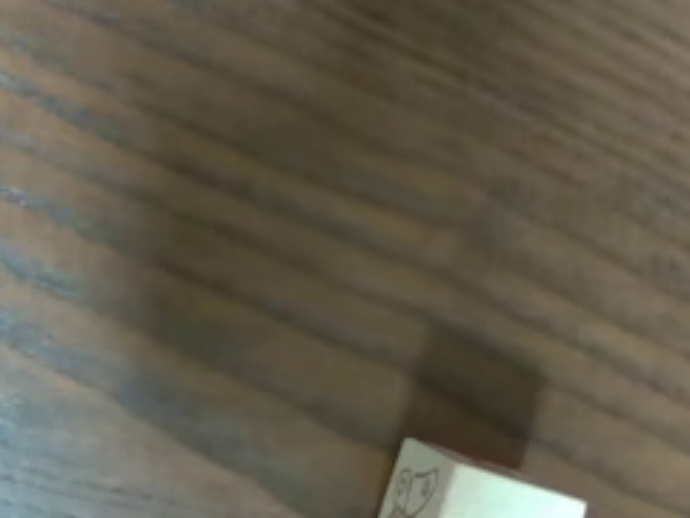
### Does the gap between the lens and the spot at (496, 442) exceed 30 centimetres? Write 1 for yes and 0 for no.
0

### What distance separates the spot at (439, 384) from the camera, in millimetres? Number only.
204

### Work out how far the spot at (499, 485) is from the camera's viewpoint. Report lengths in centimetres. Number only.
17.5

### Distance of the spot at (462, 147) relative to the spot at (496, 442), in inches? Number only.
2.6

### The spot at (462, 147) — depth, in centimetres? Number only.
20.7

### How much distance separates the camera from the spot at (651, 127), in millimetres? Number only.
221

